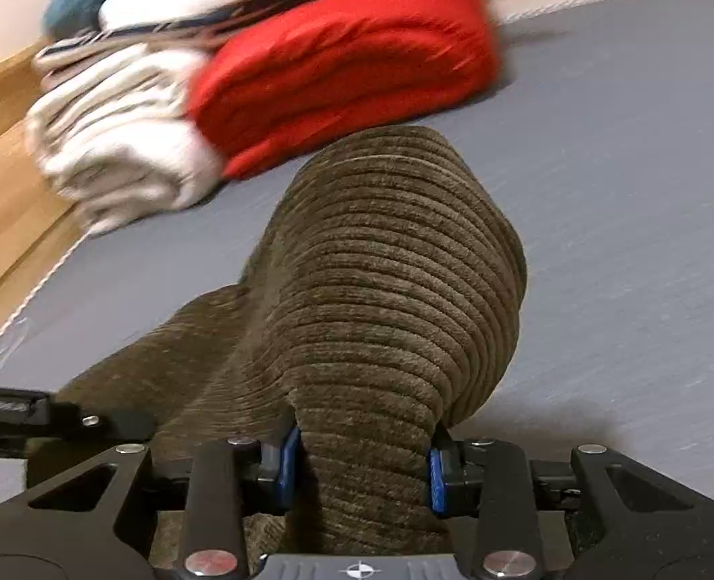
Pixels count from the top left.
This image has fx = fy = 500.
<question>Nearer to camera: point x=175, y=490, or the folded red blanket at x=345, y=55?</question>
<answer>point x=175, y=490</answer>
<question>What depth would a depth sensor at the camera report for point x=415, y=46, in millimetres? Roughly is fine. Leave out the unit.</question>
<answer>819</answer>
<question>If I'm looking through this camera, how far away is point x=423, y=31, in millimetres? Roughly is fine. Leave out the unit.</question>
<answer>817</answer>
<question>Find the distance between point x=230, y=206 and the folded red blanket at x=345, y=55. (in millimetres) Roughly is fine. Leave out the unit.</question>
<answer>370</answer>
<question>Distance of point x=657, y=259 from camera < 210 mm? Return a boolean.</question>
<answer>false</answer>
